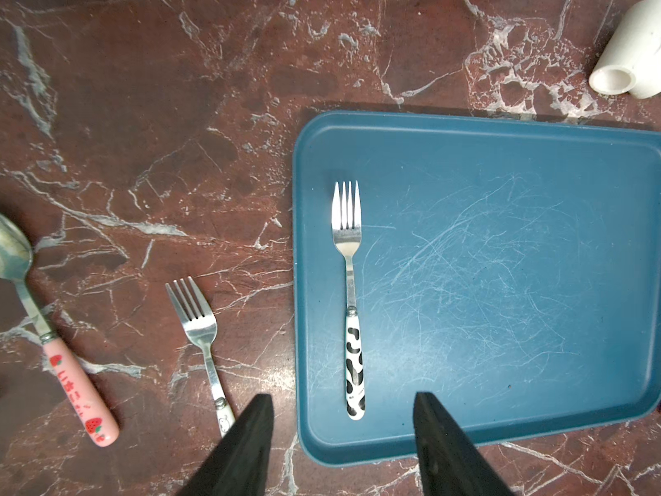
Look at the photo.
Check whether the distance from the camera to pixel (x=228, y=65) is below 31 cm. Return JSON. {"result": true}
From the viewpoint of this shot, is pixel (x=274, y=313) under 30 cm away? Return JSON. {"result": true}
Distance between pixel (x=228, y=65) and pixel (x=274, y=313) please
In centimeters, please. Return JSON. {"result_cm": 18}
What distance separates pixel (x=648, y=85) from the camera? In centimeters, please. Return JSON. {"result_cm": 23}
